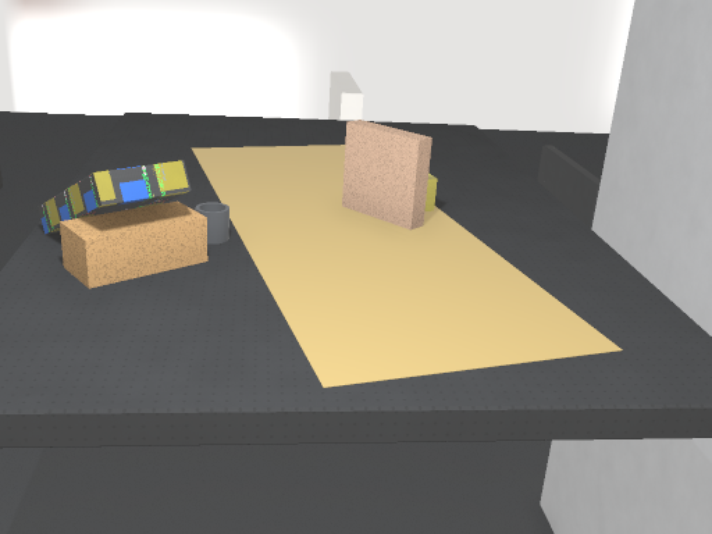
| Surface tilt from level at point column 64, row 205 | 90° |
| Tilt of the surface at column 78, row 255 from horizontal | 90° |
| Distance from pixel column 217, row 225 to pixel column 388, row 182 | 0.204 m |
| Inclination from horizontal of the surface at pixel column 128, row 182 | 63° |
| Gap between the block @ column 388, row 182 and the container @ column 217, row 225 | 0.170 m |
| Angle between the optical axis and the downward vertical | 67° |
